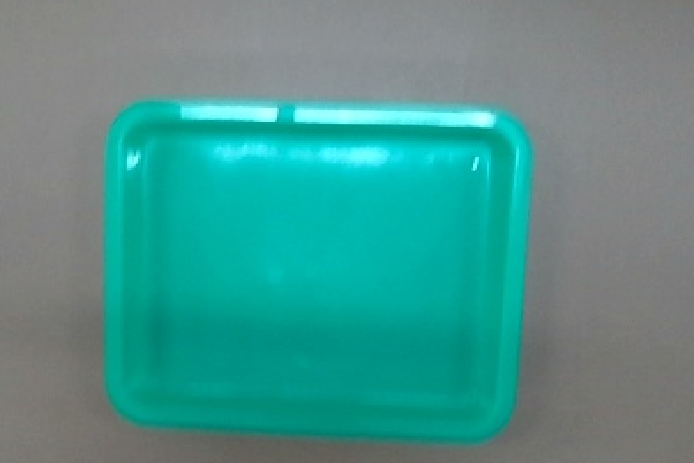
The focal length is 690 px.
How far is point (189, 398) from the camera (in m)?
0.584
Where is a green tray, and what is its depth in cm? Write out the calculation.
Location: (316, 258)
Edge pixels: (108, 264), (523, 276)
Apparent size = √((523 - 108)² + (276 - 264)²) = 415 px
Physical size ≈ 32.8 cm
Depth = focal length · physical size / apparent size = 690 · 32.8 / 415 = 54.5 cm
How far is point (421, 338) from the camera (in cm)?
56.8
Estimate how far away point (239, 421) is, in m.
0.567
